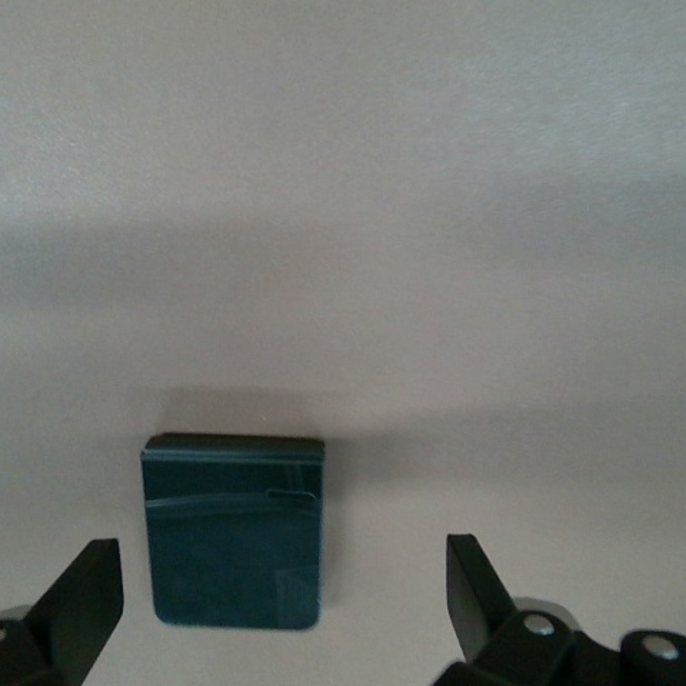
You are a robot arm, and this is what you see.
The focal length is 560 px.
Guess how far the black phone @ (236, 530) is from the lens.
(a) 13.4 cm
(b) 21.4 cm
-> (b)
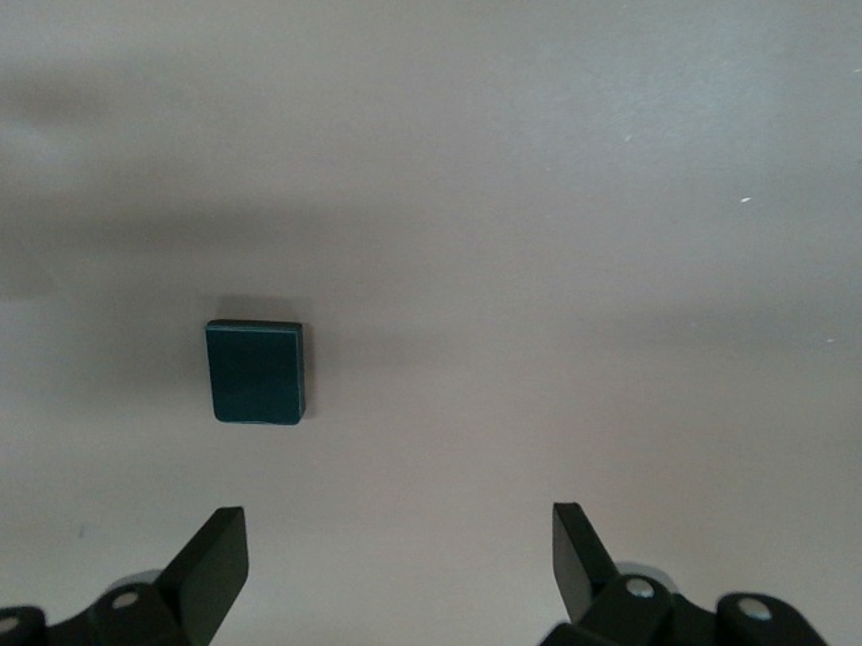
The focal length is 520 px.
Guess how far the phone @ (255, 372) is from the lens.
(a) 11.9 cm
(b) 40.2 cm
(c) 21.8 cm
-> (b)
